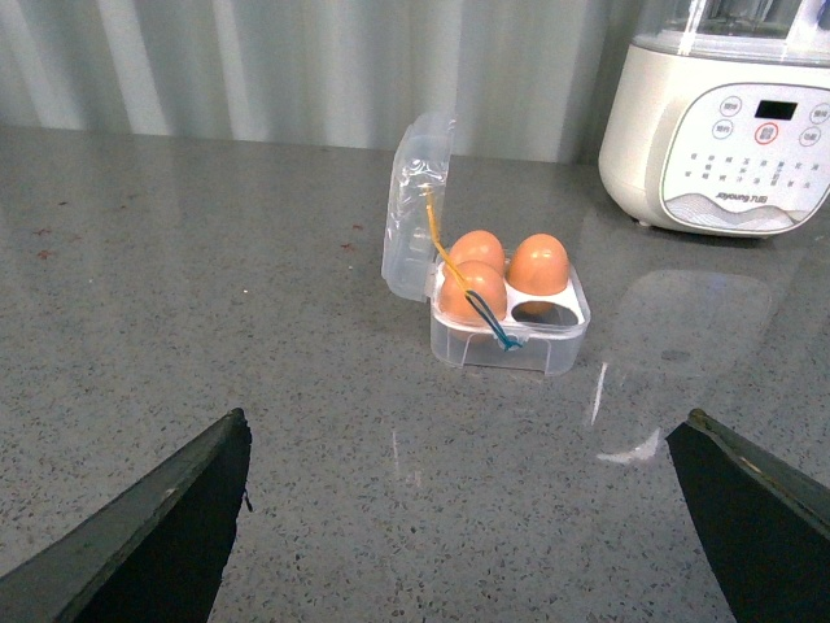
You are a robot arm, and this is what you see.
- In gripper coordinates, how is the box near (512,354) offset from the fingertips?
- Shift 0.054 m to the right, 0.113 m down and 0.193 m forward.
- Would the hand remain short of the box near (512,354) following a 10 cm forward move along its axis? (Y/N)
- Y
